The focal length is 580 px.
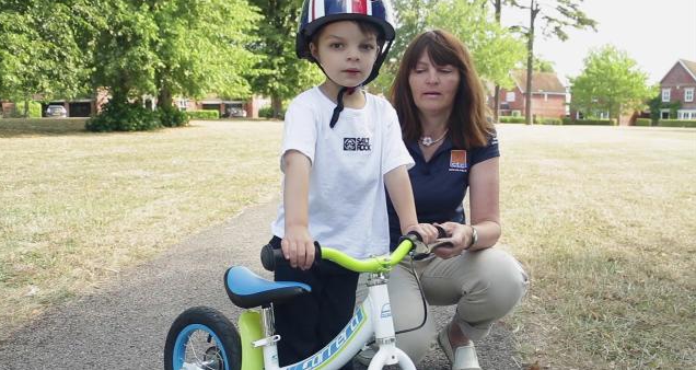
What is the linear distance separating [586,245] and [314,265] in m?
4.07

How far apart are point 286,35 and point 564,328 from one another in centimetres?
3674

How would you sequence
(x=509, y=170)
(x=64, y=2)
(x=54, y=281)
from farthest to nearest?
(x=64, y=2), (x=509, y=170), (x=54, y=281)

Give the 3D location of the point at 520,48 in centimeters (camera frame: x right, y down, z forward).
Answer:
(1507, -1191, 5084)

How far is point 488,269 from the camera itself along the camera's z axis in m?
2.82

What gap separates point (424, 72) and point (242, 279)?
1.49 meters

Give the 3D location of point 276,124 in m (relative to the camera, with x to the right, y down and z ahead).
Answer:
(-4.61, -3.91, 37.40)

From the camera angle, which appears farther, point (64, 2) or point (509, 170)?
point (64, 2)

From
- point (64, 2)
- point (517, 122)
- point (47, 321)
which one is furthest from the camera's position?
point (517, 122)

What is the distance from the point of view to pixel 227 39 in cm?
2621

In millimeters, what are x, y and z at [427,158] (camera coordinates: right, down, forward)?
(423, -143, 3100)

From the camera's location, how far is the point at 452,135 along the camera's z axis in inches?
121

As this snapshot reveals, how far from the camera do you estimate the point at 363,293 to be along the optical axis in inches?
110

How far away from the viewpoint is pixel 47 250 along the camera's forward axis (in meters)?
5.15

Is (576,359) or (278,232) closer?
(278,232)

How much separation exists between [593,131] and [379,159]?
123 feet

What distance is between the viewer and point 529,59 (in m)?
53.7

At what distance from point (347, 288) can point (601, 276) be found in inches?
112

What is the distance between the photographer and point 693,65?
75145 millimetres

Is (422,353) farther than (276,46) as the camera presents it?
No

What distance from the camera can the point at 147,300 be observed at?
13.4 ft

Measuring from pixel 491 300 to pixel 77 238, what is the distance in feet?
14.1

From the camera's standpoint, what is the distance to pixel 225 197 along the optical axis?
841cm
